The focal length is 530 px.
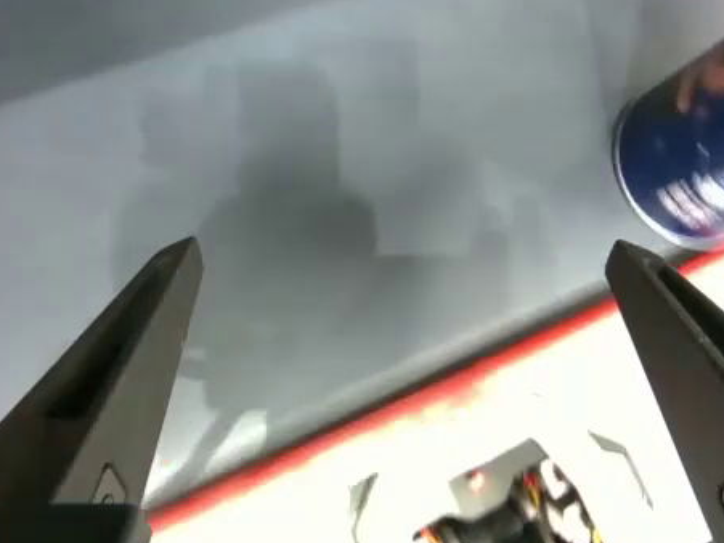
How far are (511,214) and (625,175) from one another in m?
0.048

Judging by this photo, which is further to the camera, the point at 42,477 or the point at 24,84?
the point at 24,84

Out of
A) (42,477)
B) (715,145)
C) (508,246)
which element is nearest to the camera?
(42,477)

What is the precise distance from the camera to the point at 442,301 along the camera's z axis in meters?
0.189

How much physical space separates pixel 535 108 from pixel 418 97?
4.7cm

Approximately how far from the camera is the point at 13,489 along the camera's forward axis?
6.7cm

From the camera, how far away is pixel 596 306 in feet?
0.648

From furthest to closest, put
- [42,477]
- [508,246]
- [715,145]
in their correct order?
[508,246] → [715,145] → [42,477]

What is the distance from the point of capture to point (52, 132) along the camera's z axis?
184 mm

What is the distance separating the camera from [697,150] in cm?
16.8

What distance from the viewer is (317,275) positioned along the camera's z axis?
18.6cm

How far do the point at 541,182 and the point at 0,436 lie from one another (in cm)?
18.4

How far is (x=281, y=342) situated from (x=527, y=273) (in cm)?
9.3

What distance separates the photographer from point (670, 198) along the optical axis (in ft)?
0.617

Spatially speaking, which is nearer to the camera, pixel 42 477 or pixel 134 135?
pixel 42 477

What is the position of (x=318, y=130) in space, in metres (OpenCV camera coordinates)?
(-0.016, -0.051, 0.194)

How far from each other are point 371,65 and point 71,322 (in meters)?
0.140

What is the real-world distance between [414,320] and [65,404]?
0.123 m

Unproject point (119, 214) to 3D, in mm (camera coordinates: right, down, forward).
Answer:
(-83, -19, 182)

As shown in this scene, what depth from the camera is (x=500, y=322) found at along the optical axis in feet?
0.623

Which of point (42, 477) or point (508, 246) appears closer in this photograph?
point (42, 477)

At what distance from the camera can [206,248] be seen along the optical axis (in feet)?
0.600

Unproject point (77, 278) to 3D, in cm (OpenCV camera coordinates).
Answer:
(-9.5, 0.3, 17.7)
